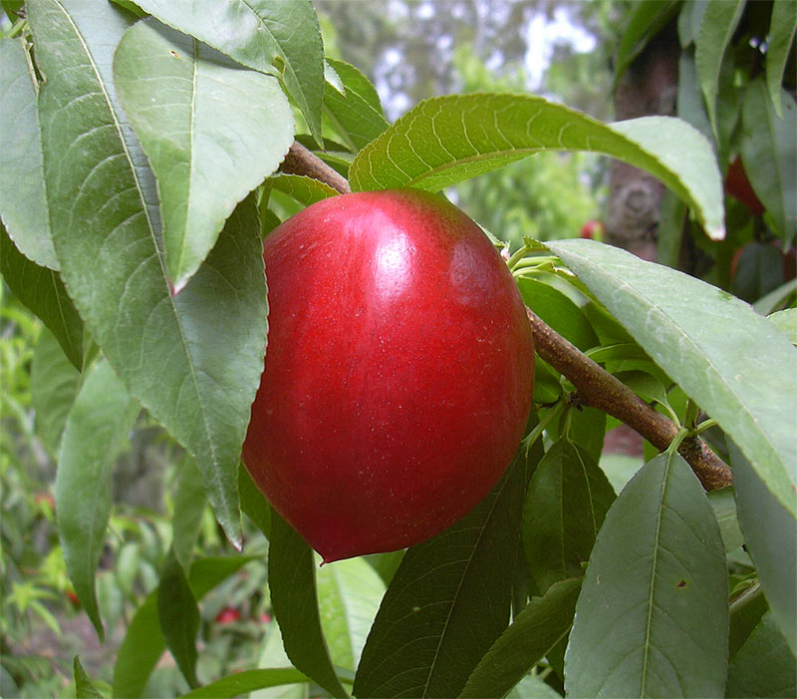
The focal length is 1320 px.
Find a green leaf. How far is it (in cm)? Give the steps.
Pixel: (525, 133)
Opposite edges: (364, 148), (713, 160)
Span in pixels = √((713 − 364)² + (160 − 148)²) = 349 px
Physical span ≈ 6.5 cm
Distance from the camera = focal length × physical span / span in pixels = 1320 × 6.5 / 349 = 24.6 cm
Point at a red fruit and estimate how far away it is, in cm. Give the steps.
Pixel: (387, 372)
Opposite edges: (366, 551), (407, 189)
Span in pixels = √((407 − 366)² + (551 − 189)²) = 364 px
Physical span ≈ 7.0 cm
Distance from the camera = focal length × physical span / span in pixels = 1320 × 7.0 / 364 = 25.4 cm
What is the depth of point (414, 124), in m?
0.259
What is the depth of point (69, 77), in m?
0.260
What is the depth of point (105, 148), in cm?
25.4
